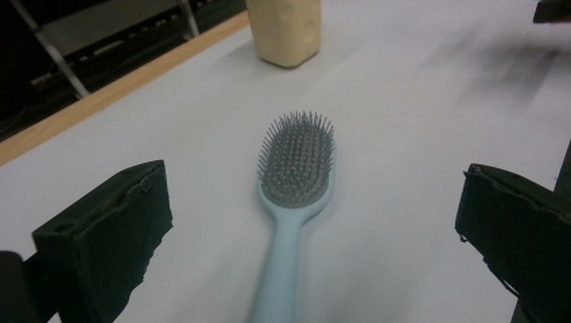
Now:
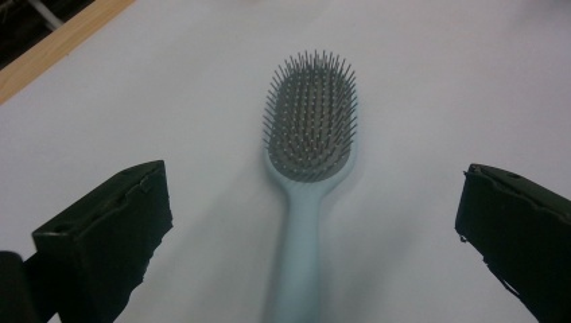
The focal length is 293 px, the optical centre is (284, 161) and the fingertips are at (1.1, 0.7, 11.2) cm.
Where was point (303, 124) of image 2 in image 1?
[290, 160]
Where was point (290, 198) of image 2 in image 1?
[276, 220]
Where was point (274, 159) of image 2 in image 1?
[264, 186]
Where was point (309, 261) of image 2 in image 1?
[289, 273]
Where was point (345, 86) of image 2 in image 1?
[325, 135]
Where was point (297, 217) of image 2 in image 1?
[281, 234]
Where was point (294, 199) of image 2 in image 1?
[280, 221]
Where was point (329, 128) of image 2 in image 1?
[310, 164]
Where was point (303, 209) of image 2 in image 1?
[287, 228]
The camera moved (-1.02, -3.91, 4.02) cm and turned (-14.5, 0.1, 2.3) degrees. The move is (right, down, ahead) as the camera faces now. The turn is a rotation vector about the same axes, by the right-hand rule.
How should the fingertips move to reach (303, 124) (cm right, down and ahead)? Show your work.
Match in image 1: (290, 160)
Lens distortion: small
With the camera's turn undone = (290, 160) rotated by (14.5, -0.1, -2.3) degrees = (288, 84)
Shift in y = 84 - 124 = -40 px
Pixels from centre = 84 - 161 = -77 px
Depth = (focal length * move down - pixels from centre * move ahead) / shift = (293 * (-3.91) - (-77) * 4.02) / (-40) = (-1145.63 - (-309.54)) / (-40) = -836.09 / (-40) = 20.9 cm
Right of the camera = (x - centre x) * depth / focal length = (303 - 284) * 20.9 / 293 = 1.4 cm
Down from the camera = (y - centre y) * depth / focal length = (124 - 161) * 20.9 / 293 = -2.6 cm
From the fingertips = (right, down, depth) - fingertips = (1.4, -2.6, 20.9) - (1.1, 0.7, 11.2) = (0.3, -3.3, 9.7) cm
If I closed now, would that point be between the fingertips? no
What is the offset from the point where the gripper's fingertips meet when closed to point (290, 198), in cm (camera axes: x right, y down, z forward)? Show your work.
Match in image 1: (276, 220)
Lens distortion: small
With the camera's turn undone = (276, 220) rotated by (14.5, -0.1, -2.3) degrees = (276, 145)
Shift in y = 145 - 198 = -53 px
Pixels from centre = 145 - 161 = -16 px
Depth = (focal length * move down - pixels from centre * move ahead) / shift = (293 * (-3.91) - (-16) * 4.02) / (-53) = (-1145.63 - (-64.32)) / (-53) = -1081.31 / (-53) = 20.4 cm
Right of the camera = (x - centre x) * depth / focal length = (290 - 284) * 20.4 / 293 = 0.4 cm
Down from the camera = (y - centre y) * depth / focal length = (198 - 161) * 20.4 / 293 = 2.6 cm
From the fingertips = (right, down, depth) - fingertips = (0.4, 2.6, 20.4) - (1.1, 0.7, 11.2) = (-0.7, 1.9, 9.2) cm
If I closed now, would that point be between the fingertips? no
